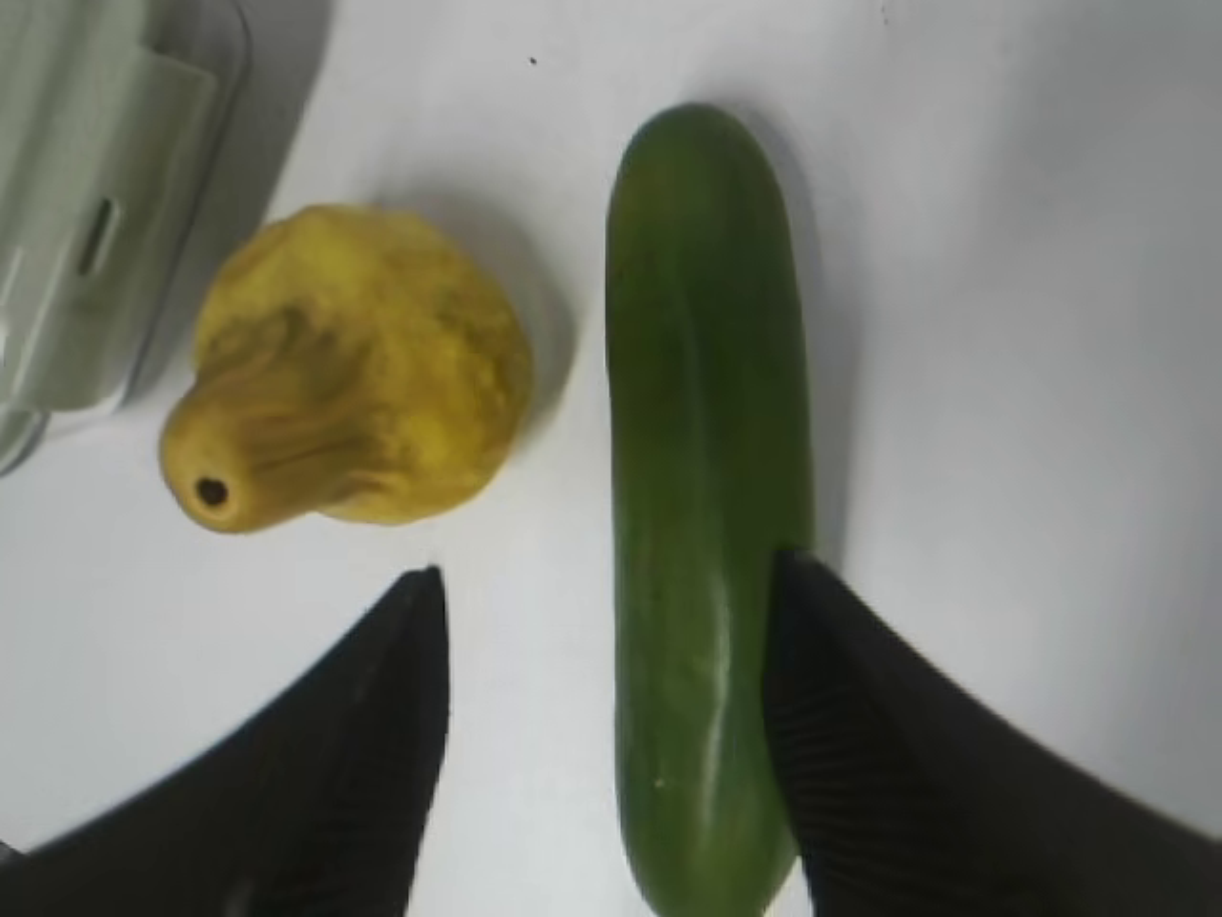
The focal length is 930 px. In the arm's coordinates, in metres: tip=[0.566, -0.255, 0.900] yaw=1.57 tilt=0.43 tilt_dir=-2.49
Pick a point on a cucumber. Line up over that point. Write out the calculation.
Cucumber: pixel (705, 497)
Spot straight below the gripper: (689, 526)
Error right in the picture ≈ 0.003 m
Error up in the picture ≈ 0.006 m
Picture right, in the arm's axes = (cos(yaw), sin(yaw)) = (cos(1.57), sin(1.57)) = (0.001, 1.000)
Picture up, in the arm's axes = (-sin(yaw), cos(yaw)) = (-1.000, 0.001)
Move = error right * picture right + error up * picture up = 0.003 * (0.001, 1.000) + 0.006 * (-1.000, 0.001) = (-0.006, 0.003) m
New position = tip + move = (0.566, -0.255) + (-0.006, 0.003) = (0.560, -0.252) m
Length of the move = sqrt((-0.006)^2 + 0.003^2) = 0.007 m
Lined up before moving (within 0.02 m)? 0.007 < 0.02, so yes
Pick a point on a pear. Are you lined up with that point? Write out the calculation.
Pear: pixel (354, 371)
Spot straight below the gripper: (689, 526)
Error right in the picture ≈ -0.061 m
Error up in the picture ≈ 0.030 m
Picture right, in the arm's axes = (cos(yaw), sin(yaw)) = (cos(1.57), sin(1.57)) = (0.001, 1.000)
Picture up, in the arm's axes = (-sin(yaw), cos(yaw)) = (-1.000, 0.001)
Move = error right * picture right + error up * picture up = -0.061 * (0.001, 1.000) + 0.030 * (-1.000, 0.001) = (-0.030, -0.061) m
New position = tip + move = (0.566, -0.255) + (-0.030, -0.061) = (0.536, -0.316) m
Length of the move = sqrt((-0.030)^2 + (-0.061)^2) = 0.068 m
Lined up (within 0.02 m)? 0.068 >= 0.02, so no
